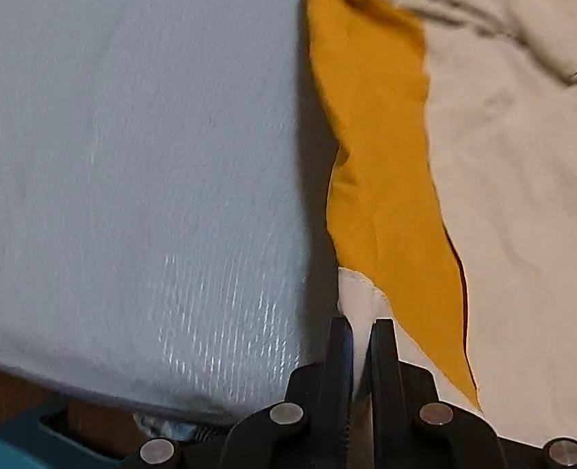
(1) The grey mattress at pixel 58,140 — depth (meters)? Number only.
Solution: 0.267
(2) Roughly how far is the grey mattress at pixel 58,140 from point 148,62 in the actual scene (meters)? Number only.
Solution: 0.090
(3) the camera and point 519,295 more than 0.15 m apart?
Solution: yes
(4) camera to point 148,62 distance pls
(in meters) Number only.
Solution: 0.293
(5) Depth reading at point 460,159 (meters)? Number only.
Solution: 0.278
